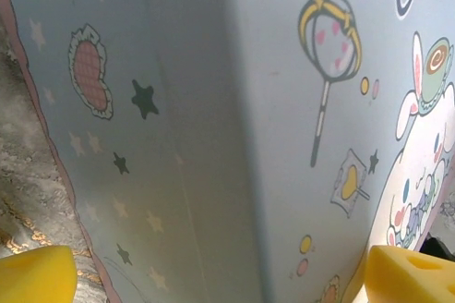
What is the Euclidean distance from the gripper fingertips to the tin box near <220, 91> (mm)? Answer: 60
